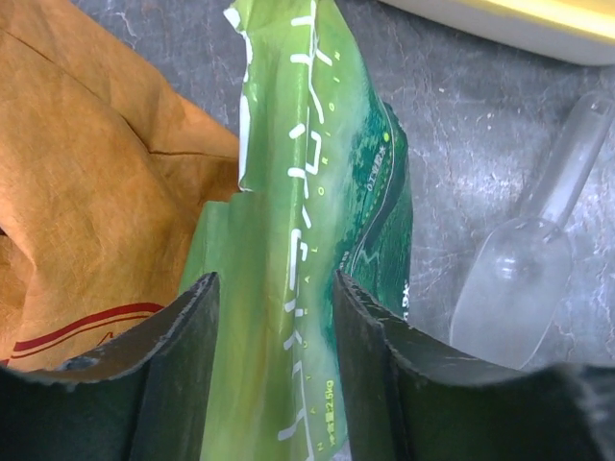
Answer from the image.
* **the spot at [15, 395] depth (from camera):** 3.7 centimetres
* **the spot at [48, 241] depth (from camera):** 16.3 centimetres
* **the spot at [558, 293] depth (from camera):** 32.3 centimetres
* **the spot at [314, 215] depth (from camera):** 18.8 centimetres
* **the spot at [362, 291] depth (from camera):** 12.7 centimetres
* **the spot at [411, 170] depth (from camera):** 35.6 centimetres
